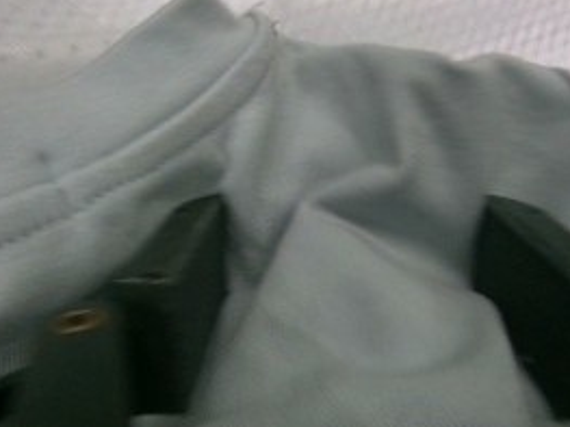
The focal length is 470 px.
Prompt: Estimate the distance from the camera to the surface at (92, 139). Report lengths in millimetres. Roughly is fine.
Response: About 113 millimetres from the camera.

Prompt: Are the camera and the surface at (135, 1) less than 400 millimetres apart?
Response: Yes

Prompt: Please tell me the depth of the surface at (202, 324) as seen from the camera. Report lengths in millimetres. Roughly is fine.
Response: Depth: 82 millimetres.

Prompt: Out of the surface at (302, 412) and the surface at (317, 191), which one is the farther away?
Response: The surface at (317, 191) is more distant.

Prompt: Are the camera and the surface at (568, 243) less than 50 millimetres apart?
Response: No

